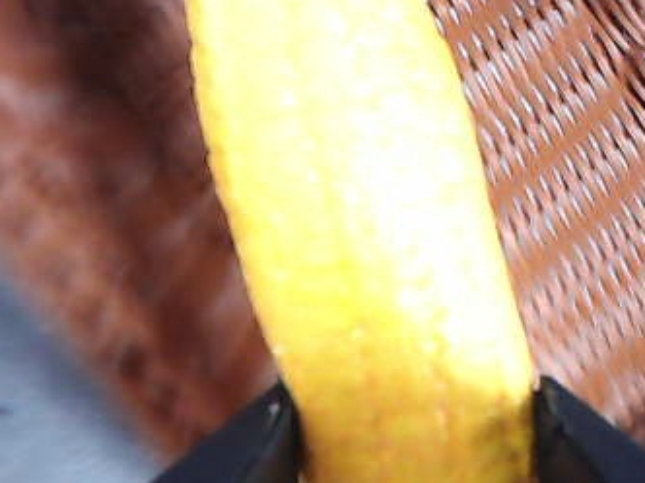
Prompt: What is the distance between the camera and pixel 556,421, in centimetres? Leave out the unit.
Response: 10.7

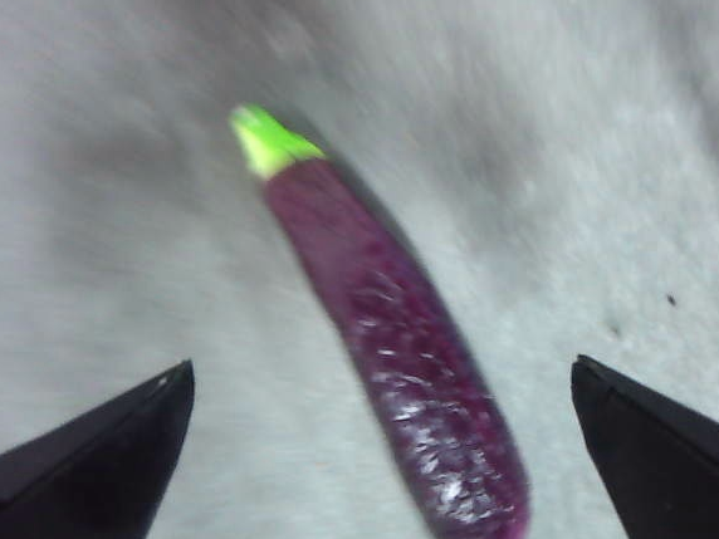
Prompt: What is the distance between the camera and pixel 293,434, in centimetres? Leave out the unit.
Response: 20.9

